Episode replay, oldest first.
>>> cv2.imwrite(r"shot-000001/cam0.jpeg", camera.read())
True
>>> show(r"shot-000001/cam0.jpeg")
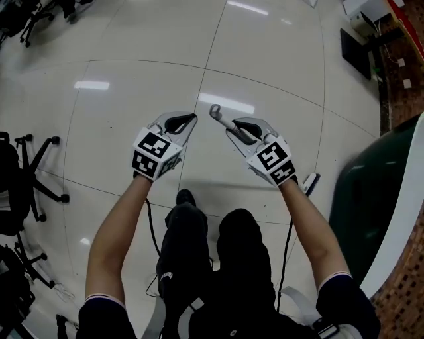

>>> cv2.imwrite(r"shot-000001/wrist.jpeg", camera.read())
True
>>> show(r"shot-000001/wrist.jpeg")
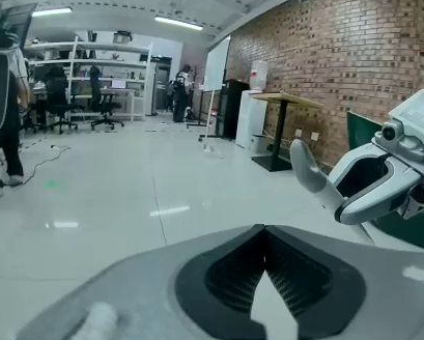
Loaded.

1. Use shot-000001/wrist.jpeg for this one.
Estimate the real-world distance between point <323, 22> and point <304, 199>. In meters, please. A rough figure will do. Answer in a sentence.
They're about 2.0 meters apart.
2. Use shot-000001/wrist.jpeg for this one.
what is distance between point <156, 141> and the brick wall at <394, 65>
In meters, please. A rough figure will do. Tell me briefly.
Around 2.9 meters, point to point.
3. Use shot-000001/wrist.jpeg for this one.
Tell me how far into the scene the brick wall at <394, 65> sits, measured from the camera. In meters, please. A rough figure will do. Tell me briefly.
0.5 meters from the camera.
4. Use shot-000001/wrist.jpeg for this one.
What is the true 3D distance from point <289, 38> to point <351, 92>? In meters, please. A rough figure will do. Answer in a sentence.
My estimate is 1.3 meters.
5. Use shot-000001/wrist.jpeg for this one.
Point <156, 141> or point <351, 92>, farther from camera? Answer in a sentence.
Point <156, 141> sits farther back.
